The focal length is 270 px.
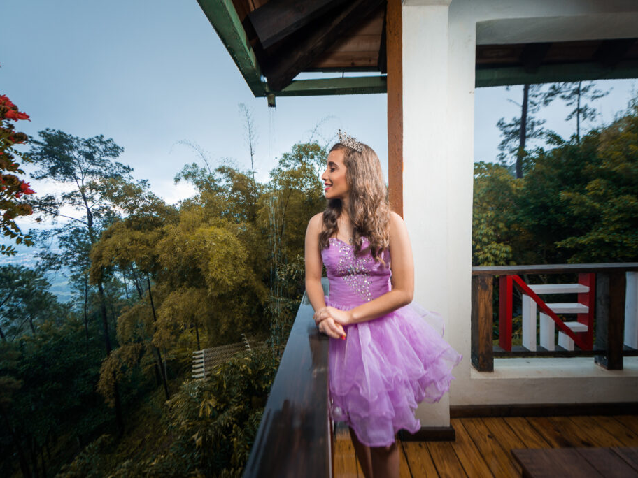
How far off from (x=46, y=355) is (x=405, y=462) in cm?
1877

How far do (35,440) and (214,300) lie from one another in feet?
42.9

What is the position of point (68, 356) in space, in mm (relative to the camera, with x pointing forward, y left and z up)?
(13672, 12542, -5865)

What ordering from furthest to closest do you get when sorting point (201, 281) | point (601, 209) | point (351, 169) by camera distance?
point (201, 281) → point (601, 209) → point (351, 169)

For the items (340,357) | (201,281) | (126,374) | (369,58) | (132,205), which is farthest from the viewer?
(126,374)

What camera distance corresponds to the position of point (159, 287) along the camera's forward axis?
450 inches

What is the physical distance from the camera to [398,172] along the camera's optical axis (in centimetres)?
153

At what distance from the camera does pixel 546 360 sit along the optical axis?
2.05 metres

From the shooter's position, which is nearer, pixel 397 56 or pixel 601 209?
pixel 397 56

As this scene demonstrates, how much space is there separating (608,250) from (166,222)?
1280 centimetres

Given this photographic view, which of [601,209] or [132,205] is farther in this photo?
[132,205]

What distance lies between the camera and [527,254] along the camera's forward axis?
20.4 ft

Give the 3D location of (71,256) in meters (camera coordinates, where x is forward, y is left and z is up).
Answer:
(13.99, 12.69, -0.91)

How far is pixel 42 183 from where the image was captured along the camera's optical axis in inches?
574

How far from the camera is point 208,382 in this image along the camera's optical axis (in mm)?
3114

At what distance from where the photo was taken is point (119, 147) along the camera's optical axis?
53.8ft

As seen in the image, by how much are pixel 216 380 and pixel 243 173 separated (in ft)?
26.4

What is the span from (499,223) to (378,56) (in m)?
5.36

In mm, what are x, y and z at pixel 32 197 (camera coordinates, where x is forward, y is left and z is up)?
(14139, 14869, 2161)

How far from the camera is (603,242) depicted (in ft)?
18.3

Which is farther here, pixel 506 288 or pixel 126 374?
pixel 126 374

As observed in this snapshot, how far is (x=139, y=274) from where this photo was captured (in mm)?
10807

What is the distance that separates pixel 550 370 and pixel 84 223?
58.7 feet
